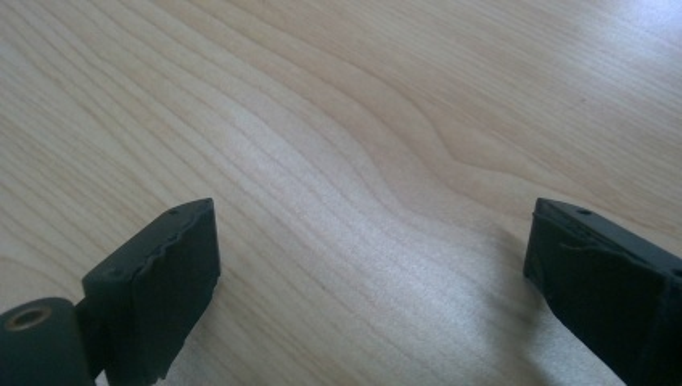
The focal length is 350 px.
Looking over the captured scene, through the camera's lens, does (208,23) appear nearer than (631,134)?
No

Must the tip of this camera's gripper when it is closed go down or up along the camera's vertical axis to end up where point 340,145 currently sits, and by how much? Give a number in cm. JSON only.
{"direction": "up", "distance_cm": 2.3}

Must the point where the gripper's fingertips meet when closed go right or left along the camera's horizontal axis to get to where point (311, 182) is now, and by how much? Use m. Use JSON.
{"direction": "left", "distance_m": 0.018}

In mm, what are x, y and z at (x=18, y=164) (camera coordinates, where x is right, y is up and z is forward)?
(-113, 10, 122)

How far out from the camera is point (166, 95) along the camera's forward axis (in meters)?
0.134

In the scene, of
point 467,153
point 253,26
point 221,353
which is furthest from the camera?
point 253,26

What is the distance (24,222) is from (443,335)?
13.5 cm

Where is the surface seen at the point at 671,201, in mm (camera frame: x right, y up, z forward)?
(102, -3, 107)

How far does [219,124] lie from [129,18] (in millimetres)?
78

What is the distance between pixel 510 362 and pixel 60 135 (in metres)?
0.166

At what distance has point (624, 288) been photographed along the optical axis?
0.061m

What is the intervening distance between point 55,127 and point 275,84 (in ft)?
0.273

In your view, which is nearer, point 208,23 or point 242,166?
point 242,166

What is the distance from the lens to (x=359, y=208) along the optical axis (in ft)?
0.363

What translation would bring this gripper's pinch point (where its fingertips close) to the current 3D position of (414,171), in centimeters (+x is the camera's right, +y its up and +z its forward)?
(1.5, 1.4, 0.3)

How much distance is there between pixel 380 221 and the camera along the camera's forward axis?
0.356ft

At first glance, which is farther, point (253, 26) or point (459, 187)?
point (253, 26)

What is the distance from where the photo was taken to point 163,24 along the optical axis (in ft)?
0.497

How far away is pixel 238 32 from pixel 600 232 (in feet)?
0.473

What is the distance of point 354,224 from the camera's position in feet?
0.356

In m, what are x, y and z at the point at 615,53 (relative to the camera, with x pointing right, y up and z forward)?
(0.107, 0.054, 0.135)

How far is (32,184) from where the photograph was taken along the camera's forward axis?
119mm

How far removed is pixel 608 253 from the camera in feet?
0.207

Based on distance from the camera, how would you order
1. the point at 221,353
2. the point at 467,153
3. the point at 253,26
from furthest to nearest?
the point at 253,26, the point at 467,153, the point at 221,353

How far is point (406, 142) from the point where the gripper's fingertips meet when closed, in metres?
0.029

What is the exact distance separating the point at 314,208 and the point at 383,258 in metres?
0.027

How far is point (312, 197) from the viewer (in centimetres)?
11.3
